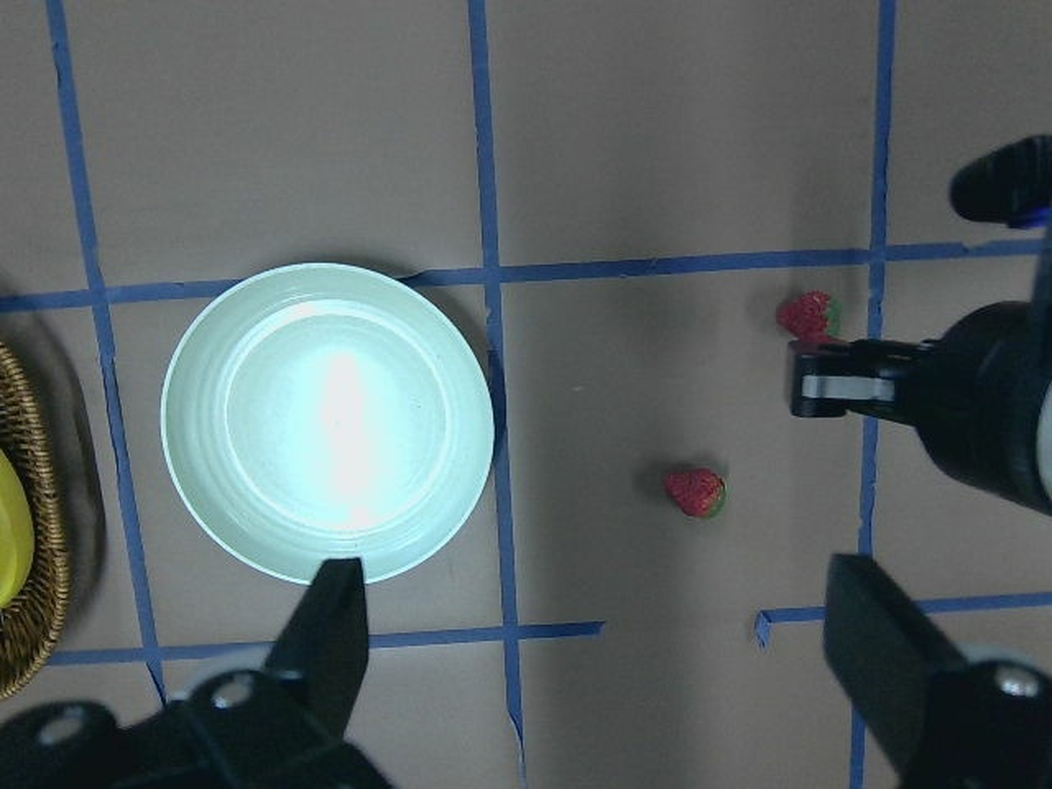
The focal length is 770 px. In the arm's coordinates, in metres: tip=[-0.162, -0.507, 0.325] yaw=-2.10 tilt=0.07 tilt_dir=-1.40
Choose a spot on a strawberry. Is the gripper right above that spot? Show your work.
Strawberry: at (699, 489)
Going straight down, the gripper lands at: (542, 369)
Error right in the image ~ 0.095 m
Error up in the image ~ -0.074 m
Image right, in the arm's axes = (cos(yaw), sin(yaw)) = (cos(-2.10), sin(-2.10)) = (-0.505, -0.863)
Image up, in the arm's axes = (-sin(yaw), cos(yaw)) = (0.863, -0.505)
Move = error right * image right + error up * image up = 0.095 * (-0.505, -0.863) + (-0.074) * (0.863, -0.505) = (-0.112, -0.045) m
Goal = tip + move = (-0.162, -0.507) + (-0.112, -0.045) = (-0.274, -0.552) m
Length of the move = sqrt((-0.112)**2 + (-0.045)**2) = 0.121 m
Lined up (within 0.02 m)? 0.121 >= 0.02, so no
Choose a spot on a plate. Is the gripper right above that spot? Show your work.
Plate: at (326, 411)
Going straight down, the gripper lands at: (542, 369)
Error right in the image ~ -0.134 m
Error up in the image ~ -0.024 m
Image right, in the arm's axes = (cos(yaw), sin(yaw)) = (cos(-2.10), sin(-2.10)) = (-0.505, -0.863)
Image up, in the arm's axes = (-sin(yaw), cos(yaw)) = (0.863, -0.505)
Move = error right * image right + error up * image up = -0.134 * (-0.505, -0.863) + (-0.024) * (0.863, -0.505) = (0.047, 0.128) m
Goal = tip + move = (-0.162, -0.507) + (0.047, 0.128) = (-0.115, -0.379) m
Length of the move = sqrt(0.047**2 + 0.128**2) = 0.136 m
Lined up (within 0.02 m)? 0.136 >= 0.02, so no
